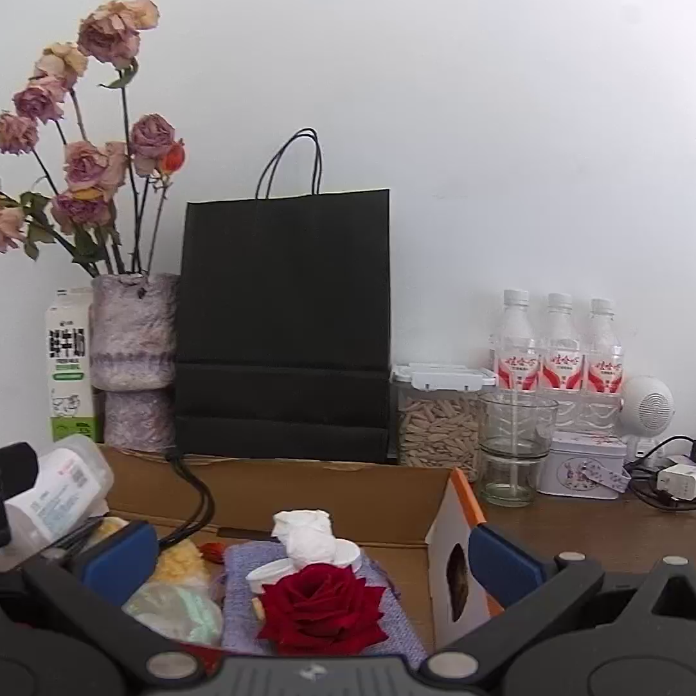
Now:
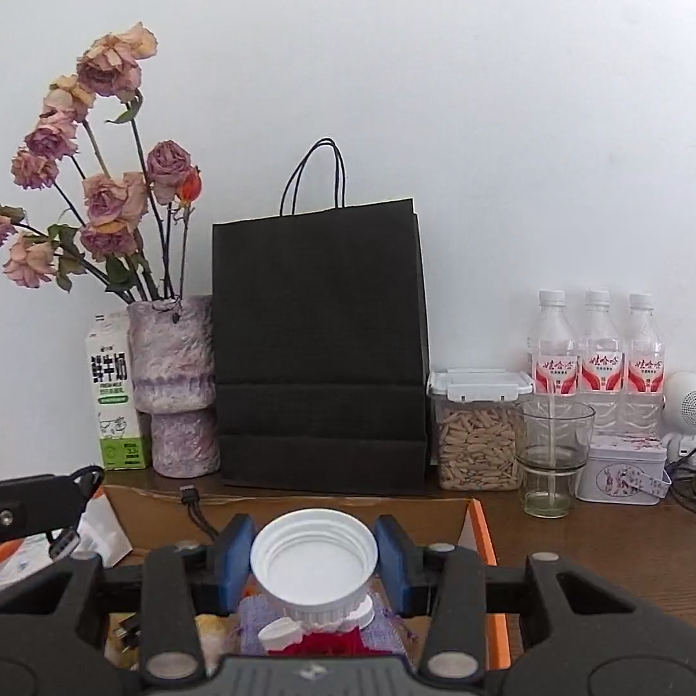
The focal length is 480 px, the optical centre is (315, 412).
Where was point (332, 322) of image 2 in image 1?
[300, 305]
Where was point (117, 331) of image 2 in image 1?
[78, 306]
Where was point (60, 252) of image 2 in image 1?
[30, 219]
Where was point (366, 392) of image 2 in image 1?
[330, 377]
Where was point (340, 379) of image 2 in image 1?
[304, 362]
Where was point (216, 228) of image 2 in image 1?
[190, 207]
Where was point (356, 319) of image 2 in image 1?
[324, 303]
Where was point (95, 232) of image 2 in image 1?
[71, 198]
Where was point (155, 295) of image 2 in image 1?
[121, 270]
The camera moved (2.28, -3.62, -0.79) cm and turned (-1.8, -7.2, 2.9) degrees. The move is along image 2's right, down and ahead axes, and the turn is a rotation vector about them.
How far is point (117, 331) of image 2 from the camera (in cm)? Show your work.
Match in image 1: (78, 306)
Lens distortion: too large to triangulate
Depth ~ 63.3 cm
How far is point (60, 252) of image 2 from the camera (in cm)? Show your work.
Match in image 1: (30, 219)
Lens distortion: too large to triangulate
Depth ~ 55.7 cm
